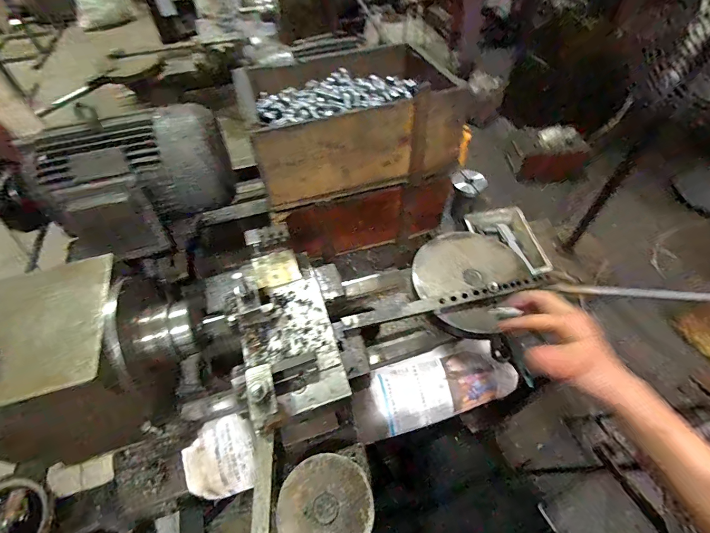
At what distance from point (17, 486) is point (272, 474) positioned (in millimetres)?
398

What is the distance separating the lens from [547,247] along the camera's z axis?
5.576ft

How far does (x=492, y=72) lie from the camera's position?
2.455 meters

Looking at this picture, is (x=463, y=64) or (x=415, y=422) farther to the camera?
(x=463, y=64)

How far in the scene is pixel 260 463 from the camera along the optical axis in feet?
1.265

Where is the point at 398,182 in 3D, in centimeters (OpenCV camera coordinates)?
(7.9, -15.3, 63.8)

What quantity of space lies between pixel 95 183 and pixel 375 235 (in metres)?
0.500

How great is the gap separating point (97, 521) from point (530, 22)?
2.749m

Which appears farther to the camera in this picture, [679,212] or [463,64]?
[463,64]

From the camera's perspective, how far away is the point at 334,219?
2.428 ft

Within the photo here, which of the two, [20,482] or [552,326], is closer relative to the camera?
[552,326]

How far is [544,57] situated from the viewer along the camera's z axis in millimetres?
2052

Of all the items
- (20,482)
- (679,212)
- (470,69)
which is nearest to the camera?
(20,482)

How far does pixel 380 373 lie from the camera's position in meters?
0.580

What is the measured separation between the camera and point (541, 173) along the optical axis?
1.938 m

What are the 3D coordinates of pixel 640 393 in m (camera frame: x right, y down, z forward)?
(0.281, 0.125, 0.346)

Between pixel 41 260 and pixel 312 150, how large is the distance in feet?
1.702

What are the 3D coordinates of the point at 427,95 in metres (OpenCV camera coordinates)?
(0.109, -0.258, 0.530)

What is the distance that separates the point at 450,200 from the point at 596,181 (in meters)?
1.387

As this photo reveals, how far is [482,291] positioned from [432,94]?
0.306 m

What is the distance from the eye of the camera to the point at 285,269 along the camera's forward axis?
0.558 meters

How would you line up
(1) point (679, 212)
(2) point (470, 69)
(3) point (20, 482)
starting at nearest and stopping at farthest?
(3) point (20, 482), (1) point (679, 212), (2) point (470, 69)

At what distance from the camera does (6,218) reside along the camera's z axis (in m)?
0.592
